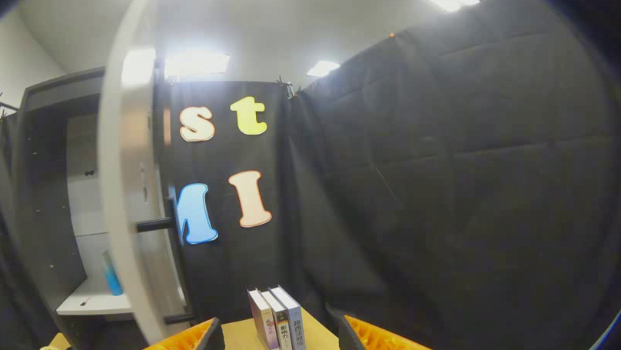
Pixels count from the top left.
Report the depth value at the blue bottle at (111,275).
Roughly 43.5 centimetres.
I'd like the distance from the camera to the white shelf at (93,301).
I'd estimate 35.7 centimetres.
If I'm looking through this camera, how far away is point (369,65)?
Estimated at 88.6 centimetres.
Find the distance between point (300,103) and the camera.
Close to 134.1 centimetres.
Would you say point (214,238) lies more than 83 centimetres from where the camera is?
yes
Estimate the camera's range to point (361,187).
I'd say 96.3 centimetres.
Is distance camera to point (310,183) smaller than 200 centimetres?
yes
